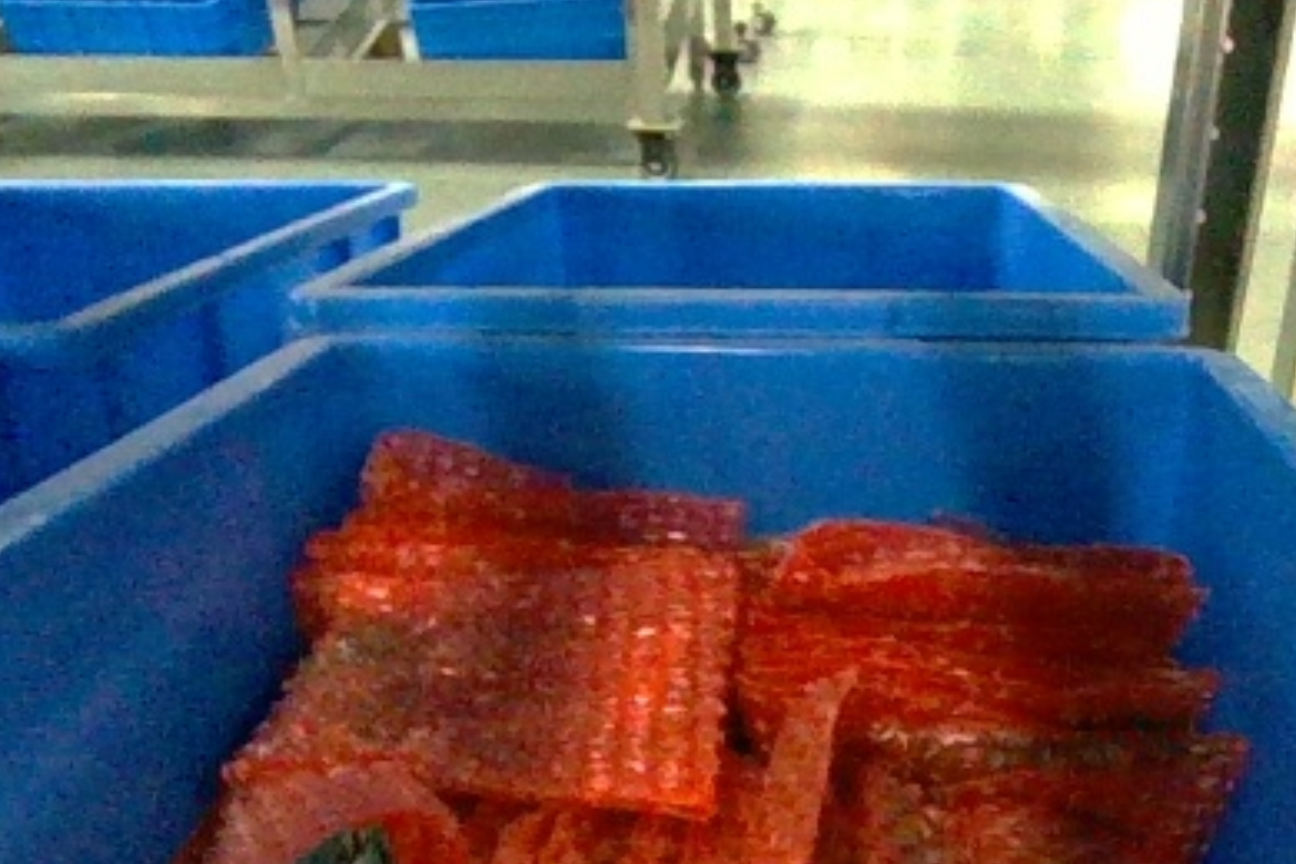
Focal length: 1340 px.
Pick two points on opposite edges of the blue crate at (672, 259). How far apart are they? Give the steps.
Actual size ~ 35.6 cm
Endpoints: (367, 257), (1135, 263)
Apparent size = sqrt((1135 - 367)**2 + (263 - 257)**2) = 768 px
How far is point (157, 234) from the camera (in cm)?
95.6
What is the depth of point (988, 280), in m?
0.953
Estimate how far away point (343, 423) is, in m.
0.498
